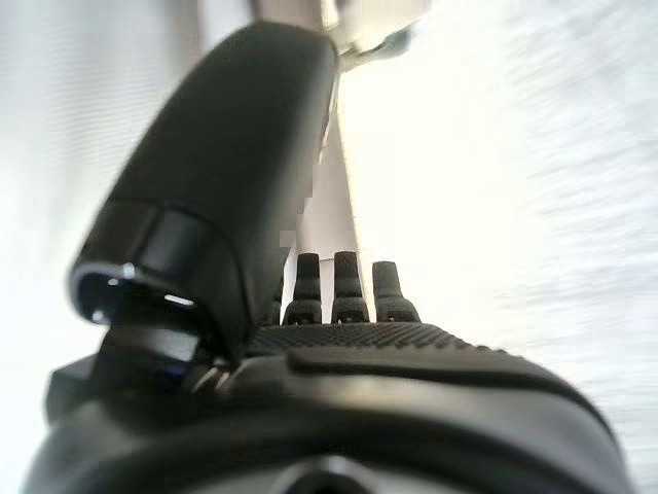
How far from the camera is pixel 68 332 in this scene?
1.263ft

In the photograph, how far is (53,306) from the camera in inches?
14.37

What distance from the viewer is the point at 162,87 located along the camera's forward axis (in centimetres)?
28.5

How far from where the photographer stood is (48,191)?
300mm

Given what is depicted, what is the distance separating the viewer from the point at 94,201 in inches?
12.00

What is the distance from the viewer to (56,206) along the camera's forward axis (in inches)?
12.07
